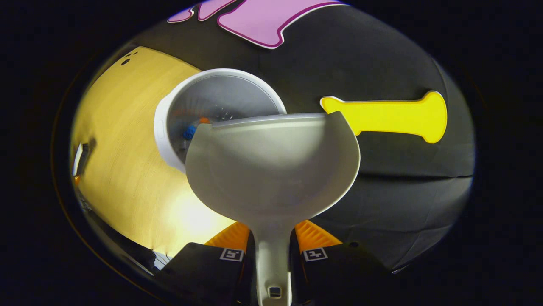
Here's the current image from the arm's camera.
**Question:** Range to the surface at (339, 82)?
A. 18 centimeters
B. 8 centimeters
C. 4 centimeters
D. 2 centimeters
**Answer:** A.

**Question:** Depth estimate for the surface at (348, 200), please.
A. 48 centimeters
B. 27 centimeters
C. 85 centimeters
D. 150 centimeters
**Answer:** A.

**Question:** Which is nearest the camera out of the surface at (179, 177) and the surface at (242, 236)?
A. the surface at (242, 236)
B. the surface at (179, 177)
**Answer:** A.

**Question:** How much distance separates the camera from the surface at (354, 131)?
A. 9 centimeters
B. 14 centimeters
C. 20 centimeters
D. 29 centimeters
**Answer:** D.

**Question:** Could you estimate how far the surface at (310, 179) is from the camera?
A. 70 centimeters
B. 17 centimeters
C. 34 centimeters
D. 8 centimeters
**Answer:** B.

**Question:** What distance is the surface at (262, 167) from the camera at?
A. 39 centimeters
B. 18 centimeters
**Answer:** B.

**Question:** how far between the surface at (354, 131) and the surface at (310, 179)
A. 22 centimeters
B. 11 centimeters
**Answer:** A.

